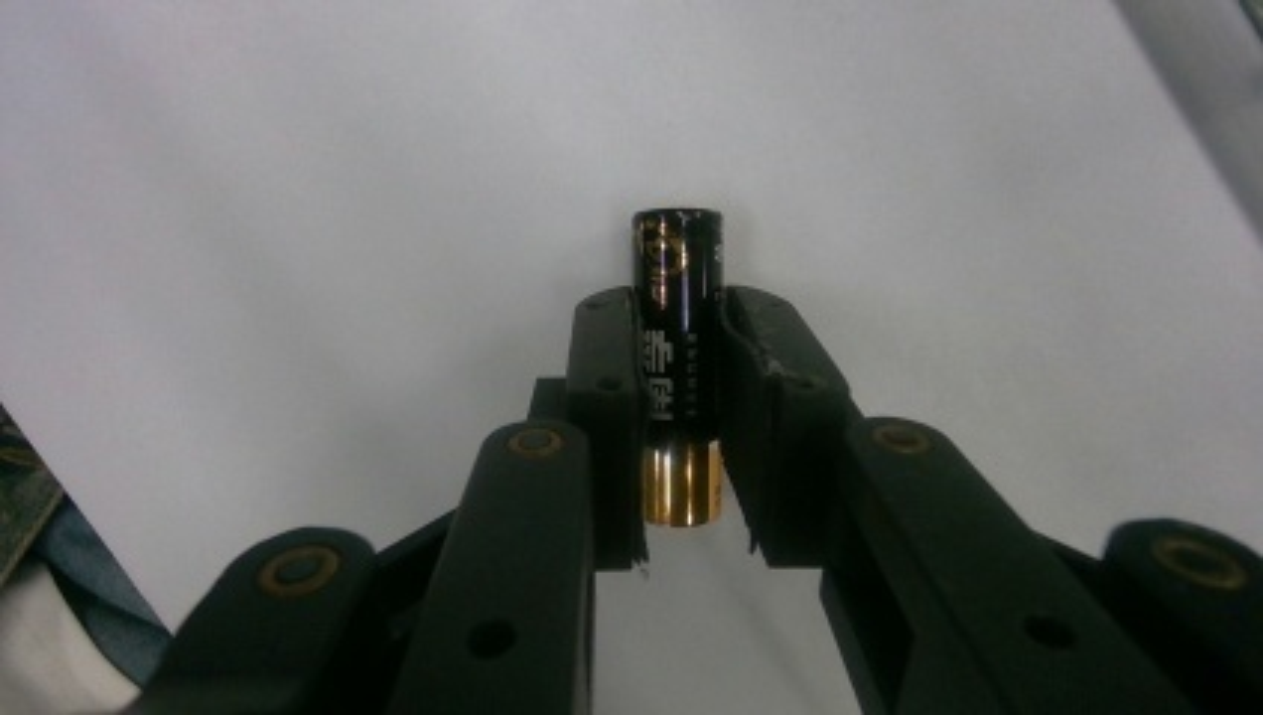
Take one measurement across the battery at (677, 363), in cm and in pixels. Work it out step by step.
Actual size: about 4.3 cm
Edges: (677, 210), (677, 525)
Size in the image = 525 - 210 = 315 px
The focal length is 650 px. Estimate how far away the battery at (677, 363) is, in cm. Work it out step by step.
Depth = focal length * actual size / size in the image = 650 * 4.3 / 315 = 8.9 cm
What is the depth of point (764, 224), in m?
0.107
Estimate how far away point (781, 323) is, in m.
0.086
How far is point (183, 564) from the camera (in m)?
0.122
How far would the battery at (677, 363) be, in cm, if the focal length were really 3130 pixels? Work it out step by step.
Depth = focal length * actual size / size in the image = 3130 * 4.3 / 315 = 42.7 cm
